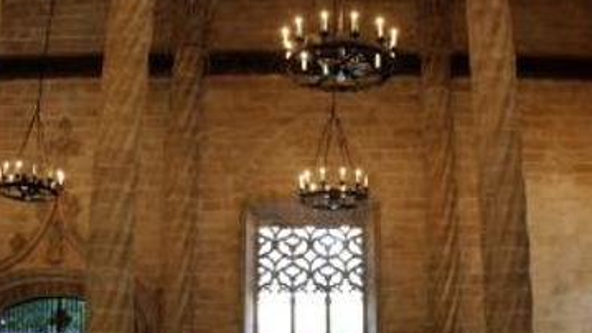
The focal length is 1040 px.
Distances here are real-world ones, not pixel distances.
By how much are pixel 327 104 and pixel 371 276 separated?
397 centimetres

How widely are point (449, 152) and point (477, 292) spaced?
9.60 ft

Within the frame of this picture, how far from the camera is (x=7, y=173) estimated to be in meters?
19.7

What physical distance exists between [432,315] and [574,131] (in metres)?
5.52

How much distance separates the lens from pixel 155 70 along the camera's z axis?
23.6 meters

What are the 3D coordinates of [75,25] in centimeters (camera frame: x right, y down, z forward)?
(-509, -327, 2451)

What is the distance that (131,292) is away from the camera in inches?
563

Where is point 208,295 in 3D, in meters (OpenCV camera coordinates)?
(-1.83, 2.74, 22.27)

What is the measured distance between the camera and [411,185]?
75.1 feet

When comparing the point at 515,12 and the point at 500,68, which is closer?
the point at 500,68

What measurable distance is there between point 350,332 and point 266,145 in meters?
4.51

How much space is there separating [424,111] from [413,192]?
1878 mm

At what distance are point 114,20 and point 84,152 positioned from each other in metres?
8.67

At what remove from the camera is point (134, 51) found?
15.0 metres

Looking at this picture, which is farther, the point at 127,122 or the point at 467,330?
the point at 467,330

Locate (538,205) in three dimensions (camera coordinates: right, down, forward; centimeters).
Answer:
(532, 85, 2257)

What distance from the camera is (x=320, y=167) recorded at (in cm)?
2296

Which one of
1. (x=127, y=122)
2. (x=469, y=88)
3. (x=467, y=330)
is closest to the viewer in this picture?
(x=127, y=122)

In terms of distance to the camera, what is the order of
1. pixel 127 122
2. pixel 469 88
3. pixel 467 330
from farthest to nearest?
pixel 469 88 → pixel 467 330 → pixel 127 122

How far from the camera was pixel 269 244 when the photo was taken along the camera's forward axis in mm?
23315

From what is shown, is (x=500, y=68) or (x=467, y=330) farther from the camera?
(x=467, y=330)

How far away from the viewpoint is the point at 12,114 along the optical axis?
24.0m

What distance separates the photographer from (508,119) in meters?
15.0
